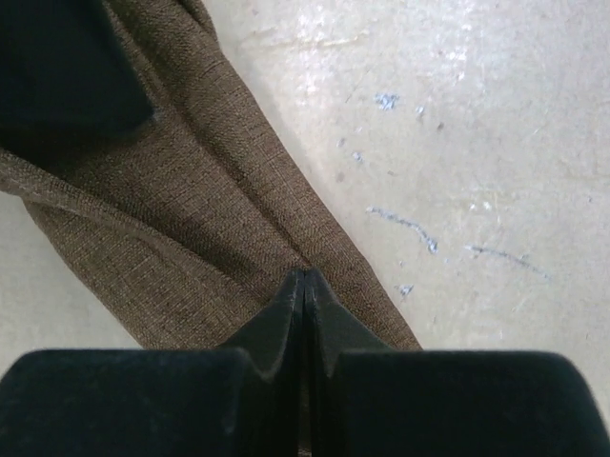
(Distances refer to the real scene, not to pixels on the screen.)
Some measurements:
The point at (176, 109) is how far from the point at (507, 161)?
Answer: About 12.1 cm
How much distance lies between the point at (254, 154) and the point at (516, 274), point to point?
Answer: About 10.8 cm
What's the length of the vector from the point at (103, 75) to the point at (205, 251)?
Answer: About 6.4 cm
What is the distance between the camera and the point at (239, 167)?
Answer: About 14.6 cm
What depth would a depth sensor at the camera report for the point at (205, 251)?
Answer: About 14.6 cm
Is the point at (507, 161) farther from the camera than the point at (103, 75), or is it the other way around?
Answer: The point at (507, 161)
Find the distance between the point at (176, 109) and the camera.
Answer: About 14.6 cm
